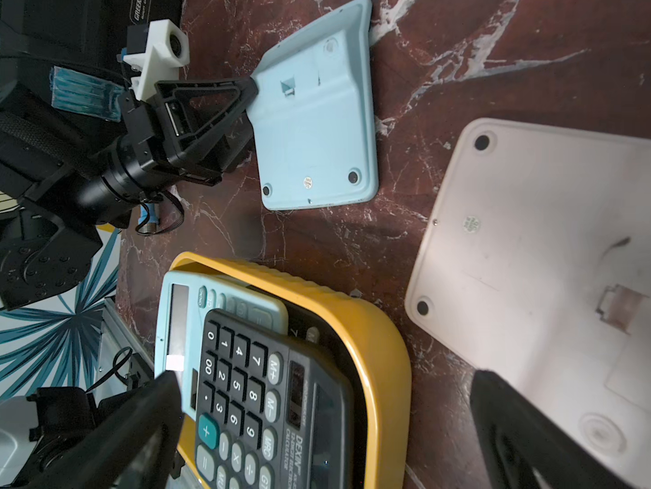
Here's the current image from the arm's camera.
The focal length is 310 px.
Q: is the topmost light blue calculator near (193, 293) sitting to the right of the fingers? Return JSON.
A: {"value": false}
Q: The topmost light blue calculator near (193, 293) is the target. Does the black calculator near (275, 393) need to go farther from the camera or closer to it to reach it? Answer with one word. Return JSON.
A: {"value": "farther"}
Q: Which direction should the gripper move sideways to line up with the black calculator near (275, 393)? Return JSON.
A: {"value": "left"}
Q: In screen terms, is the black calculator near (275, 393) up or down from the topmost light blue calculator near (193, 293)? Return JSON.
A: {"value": "down"}
